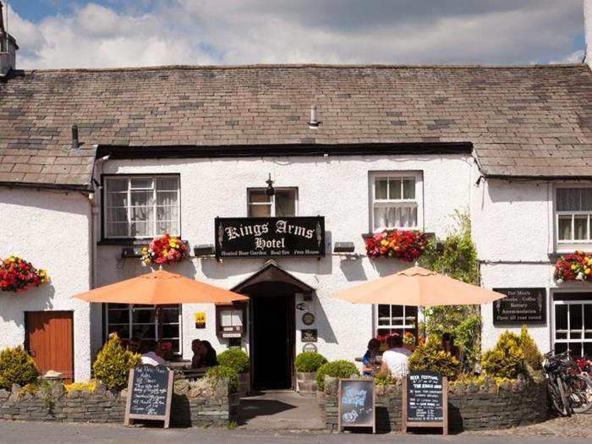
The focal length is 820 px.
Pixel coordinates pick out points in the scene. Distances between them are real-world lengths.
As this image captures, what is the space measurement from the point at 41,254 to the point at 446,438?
8.48 m

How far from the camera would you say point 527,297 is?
16453mm

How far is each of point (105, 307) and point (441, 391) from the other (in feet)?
25.4

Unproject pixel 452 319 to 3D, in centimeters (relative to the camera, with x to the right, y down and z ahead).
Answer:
(323, 201, 1689)

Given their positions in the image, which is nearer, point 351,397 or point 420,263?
point 351,397

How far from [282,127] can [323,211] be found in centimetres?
213

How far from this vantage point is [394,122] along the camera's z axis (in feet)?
59.1

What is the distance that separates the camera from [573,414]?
1436 cm

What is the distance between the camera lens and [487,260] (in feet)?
53.9

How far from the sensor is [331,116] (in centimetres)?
1828

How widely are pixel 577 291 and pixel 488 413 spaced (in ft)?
15.8

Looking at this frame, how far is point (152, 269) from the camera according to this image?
16969mm

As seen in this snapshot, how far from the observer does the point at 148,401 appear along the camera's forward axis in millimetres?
12781

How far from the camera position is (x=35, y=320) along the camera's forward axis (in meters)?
16.0

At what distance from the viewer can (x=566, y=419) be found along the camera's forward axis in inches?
552

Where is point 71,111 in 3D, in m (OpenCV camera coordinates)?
(-5.10, -2.52, 18.56)

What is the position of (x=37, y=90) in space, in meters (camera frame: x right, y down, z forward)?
(-6.16, -3.13, 19.48)

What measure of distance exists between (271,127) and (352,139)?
180 centimetres

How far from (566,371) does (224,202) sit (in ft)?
24.5

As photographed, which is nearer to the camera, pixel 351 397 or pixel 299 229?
pixel 351 397

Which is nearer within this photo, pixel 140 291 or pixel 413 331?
pixel 140 291
